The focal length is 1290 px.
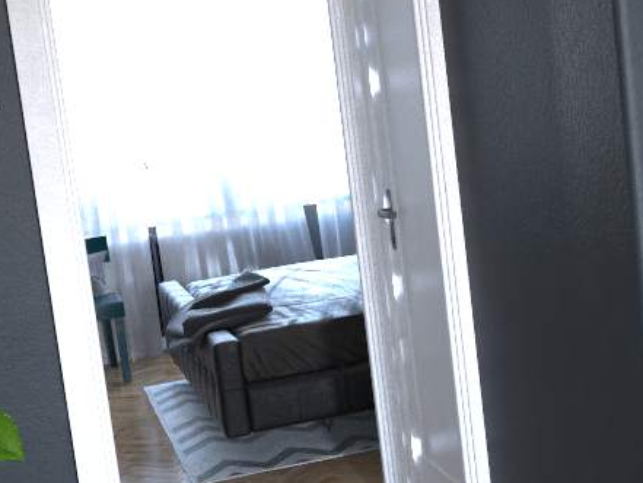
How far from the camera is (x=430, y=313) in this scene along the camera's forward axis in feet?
13.8

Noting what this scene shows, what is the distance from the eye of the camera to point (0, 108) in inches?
134

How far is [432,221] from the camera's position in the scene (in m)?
4.05

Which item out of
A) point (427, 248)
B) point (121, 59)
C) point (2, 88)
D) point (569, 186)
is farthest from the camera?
point (121, 59)

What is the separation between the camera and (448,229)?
12.1 ft

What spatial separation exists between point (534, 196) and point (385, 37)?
51.5 inches

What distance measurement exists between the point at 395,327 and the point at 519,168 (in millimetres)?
1503

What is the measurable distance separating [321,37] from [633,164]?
18.8ft

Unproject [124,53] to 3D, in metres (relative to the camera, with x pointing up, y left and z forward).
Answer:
(1.13, 1.18, 7.96)

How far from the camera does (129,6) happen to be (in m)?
7.92

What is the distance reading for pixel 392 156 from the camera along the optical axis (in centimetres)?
437

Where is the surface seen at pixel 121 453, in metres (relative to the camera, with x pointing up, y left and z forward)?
(-0.96, 0.90, 6.01)

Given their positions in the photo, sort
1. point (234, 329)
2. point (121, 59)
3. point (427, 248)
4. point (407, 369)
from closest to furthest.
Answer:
point (427, 248)
point (407, 369)
point (234, 329)
point (121, 59)

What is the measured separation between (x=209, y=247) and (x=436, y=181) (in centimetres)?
461

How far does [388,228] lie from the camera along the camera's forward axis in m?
4.52

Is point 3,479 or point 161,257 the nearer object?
point 3,479

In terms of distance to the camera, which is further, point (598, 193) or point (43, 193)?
point (43, 193)

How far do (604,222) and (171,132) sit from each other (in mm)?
5551

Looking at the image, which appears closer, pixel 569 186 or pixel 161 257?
pixel 569 186

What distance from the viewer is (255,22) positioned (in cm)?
805

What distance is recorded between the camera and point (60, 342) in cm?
345

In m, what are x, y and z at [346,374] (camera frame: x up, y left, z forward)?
(-0.56, -0.11, 5.49)

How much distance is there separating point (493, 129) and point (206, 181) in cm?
491
